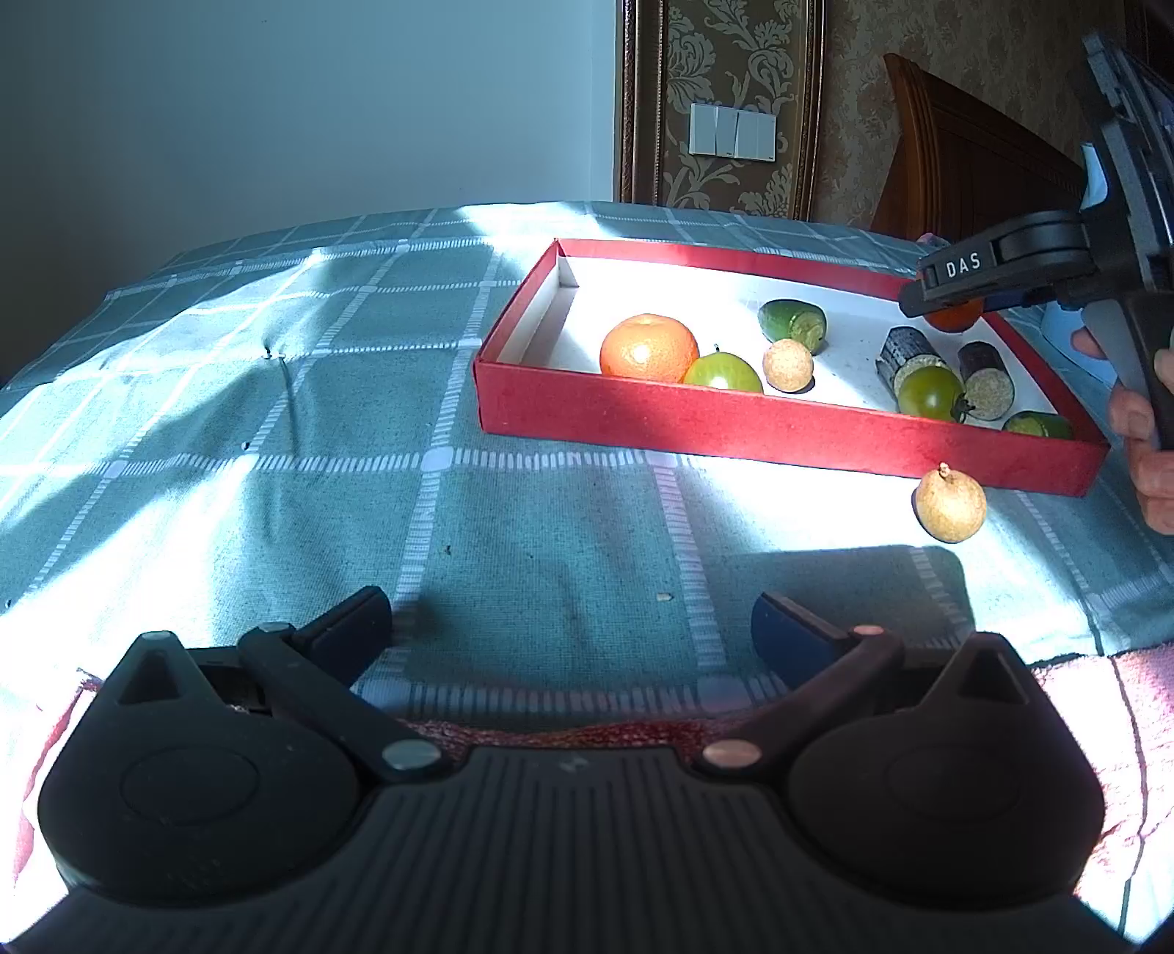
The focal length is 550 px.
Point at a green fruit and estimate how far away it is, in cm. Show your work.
Position in the image: (719, 369)
Opposite edges: (690, 365), (757, 375)
Apparent size = sqrt((757 - 690)^2 + (375 - 365)^2) = 68 px
Real size ≈ 2.7 cm
Distance = focal length * real size / apparent size = 550 * 2.7 / 68 = 21.8 cm
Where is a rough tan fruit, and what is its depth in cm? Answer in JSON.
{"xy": [947, 501], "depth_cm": 16.6}
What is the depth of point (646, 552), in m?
0.175
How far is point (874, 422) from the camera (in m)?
0.185
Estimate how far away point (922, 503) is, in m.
0.177
